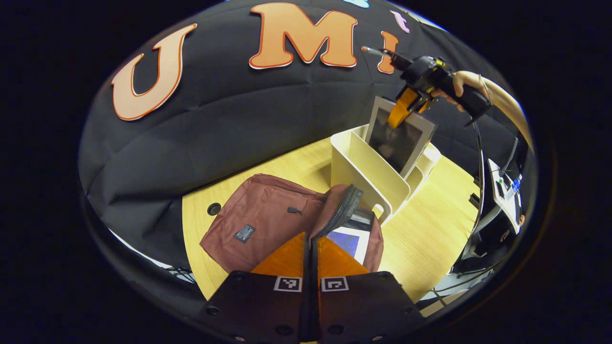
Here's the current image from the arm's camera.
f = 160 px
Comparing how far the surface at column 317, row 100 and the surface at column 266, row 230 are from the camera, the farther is the surface at column 317, row 100.
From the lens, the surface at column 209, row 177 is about 468mm away.
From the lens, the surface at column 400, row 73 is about 521mm away.
